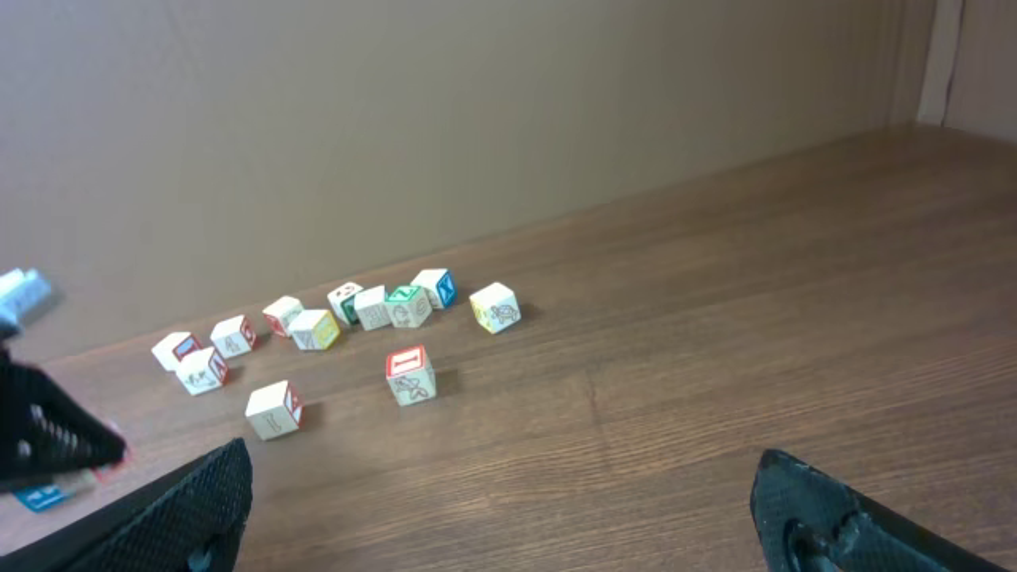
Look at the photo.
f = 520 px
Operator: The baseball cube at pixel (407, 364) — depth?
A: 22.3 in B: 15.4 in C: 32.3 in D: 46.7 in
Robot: B: 15.4 in
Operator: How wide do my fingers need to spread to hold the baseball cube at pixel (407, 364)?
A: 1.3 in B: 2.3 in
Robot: A: 1.3 in
